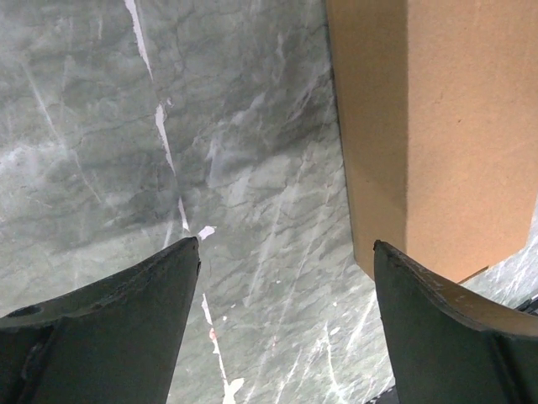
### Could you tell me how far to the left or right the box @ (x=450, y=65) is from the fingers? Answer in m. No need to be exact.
right: 0.06

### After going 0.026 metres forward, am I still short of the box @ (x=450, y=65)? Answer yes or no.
yes

